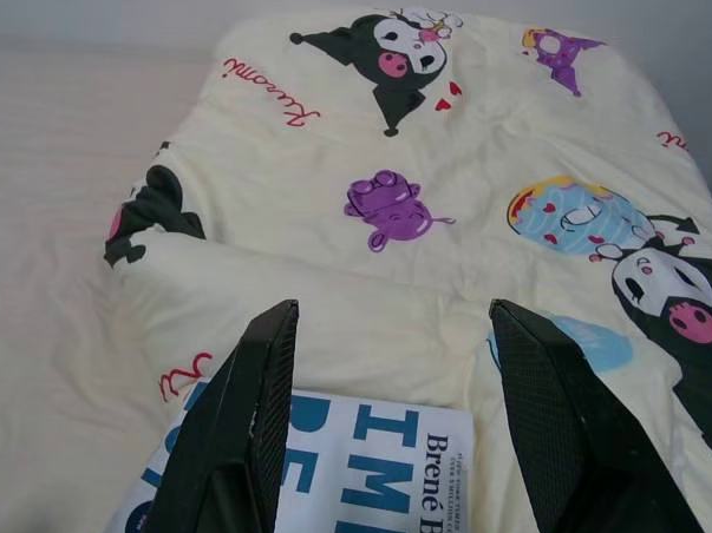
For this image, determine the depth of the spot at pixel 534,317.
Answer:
101 millimetres, roughly.
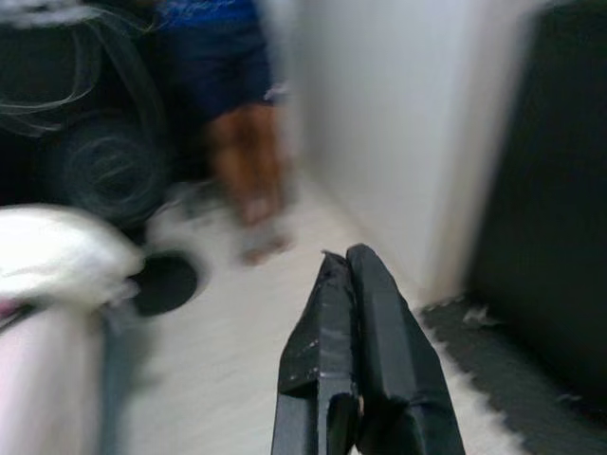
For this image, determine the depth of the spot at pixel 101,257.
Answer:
825 millimetres, roughly.
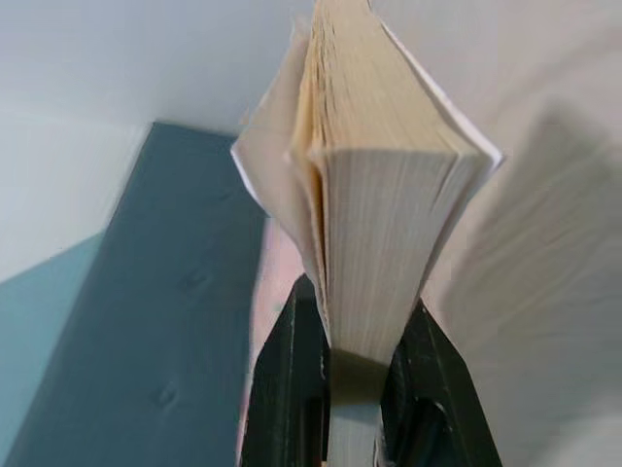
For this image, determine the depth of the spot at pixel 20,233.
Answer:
857 millimetres, roughly.
